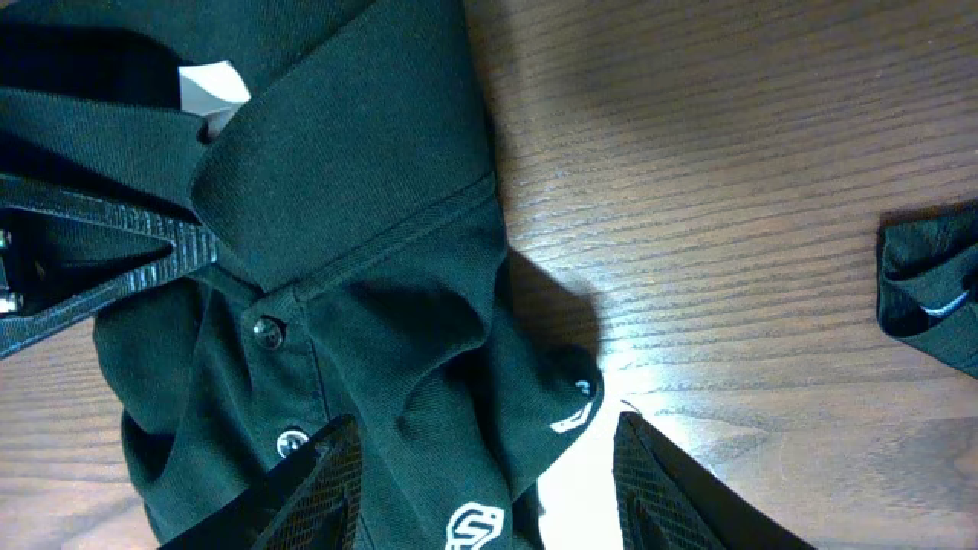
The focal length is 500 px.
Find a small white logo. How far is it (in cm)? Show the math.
Pixel: (477, 520)
Edges: (448, 526), (501, 526)
Span in the image = 501 - 448 = 53 px
Physical span ≈ 1.9 cm
Distance from the camera = focal length × physical span / span in the image = 500 × 1.9 / 53 = 17.9 cm
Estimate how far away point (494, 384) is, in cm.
17.9
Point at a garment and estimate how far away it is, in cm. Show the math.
Pixel: (928, 246)
Edges: (927, 219), (927, 352)
Span in the image = 352 - 219 = 133 px
Physical span ≈ 4.5 cm
Distance from the camera = focal length × physical span / span in the image = 500 × 4.5 / 133 = 16.9 cm
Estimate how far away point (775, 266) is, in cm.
17.8
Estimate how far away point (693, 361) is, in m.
0.191
